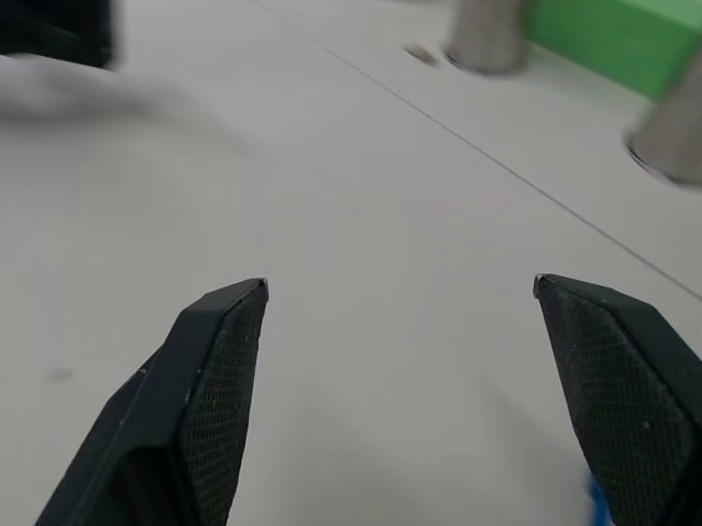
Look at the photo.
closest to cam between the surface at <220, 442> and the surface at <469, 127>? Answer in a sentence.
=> The surface at <220, 442> is closest.
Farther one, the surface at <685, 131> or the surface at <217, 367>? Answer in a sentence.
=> The surface at <685, 131> is farther.
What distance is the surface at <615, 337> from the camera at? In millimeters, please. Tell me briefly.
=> 73 mm or so.
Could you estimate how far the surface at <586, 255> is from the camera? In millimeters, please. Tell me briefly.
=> 239 mm.
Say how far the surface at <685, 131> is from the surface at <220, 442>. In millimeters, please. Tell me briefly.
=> Approximately 312 mm.
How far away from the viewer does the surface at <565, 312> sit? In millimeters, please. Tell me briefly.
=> About 91 mm from the camera.
